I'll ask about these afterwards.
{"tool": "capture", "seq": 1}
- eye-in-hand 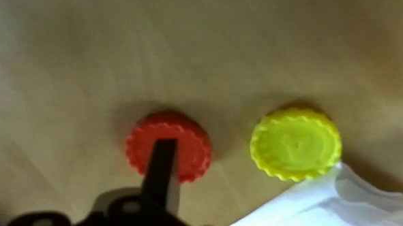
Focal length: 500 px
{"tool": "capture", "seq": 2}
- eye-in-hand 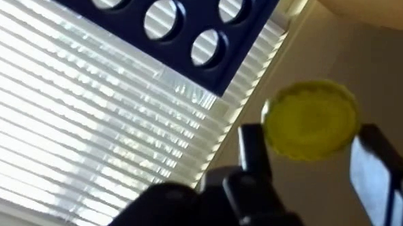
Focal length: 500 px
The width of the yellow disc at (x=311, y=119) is 3.0 centimetres.
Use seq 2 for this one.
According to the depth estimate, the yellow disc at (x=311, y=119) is 15.4 centimetres from the camera.
